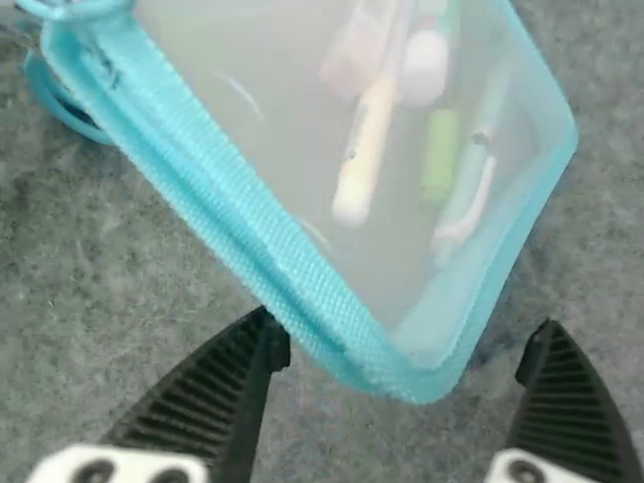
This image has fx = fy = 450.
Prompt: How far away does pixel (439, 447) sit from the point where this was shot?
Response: Around 22.2 cm.

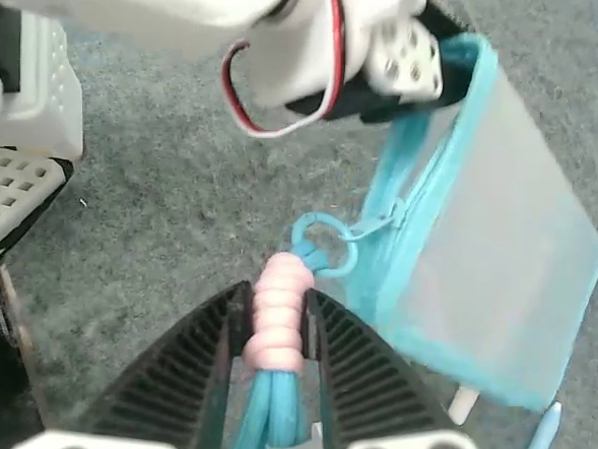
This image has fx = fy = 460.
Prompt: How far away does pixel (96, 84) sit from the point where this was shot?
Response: Around 26.1 cm.

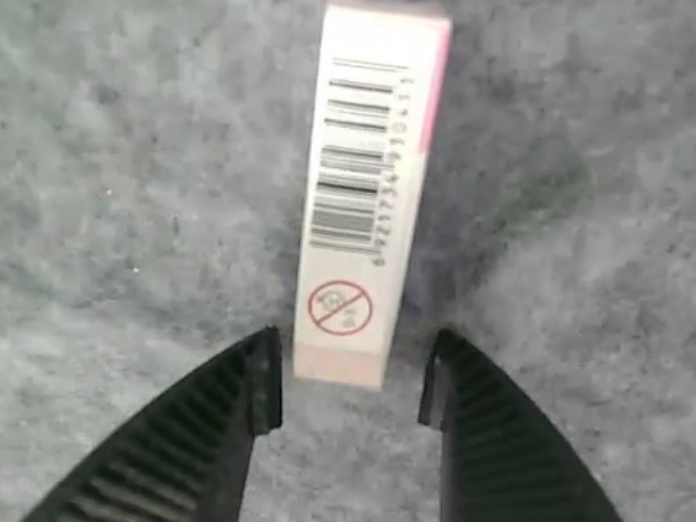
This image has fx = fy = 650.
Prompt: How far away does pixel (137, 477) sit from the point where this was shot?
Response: Around 9.2 cm.

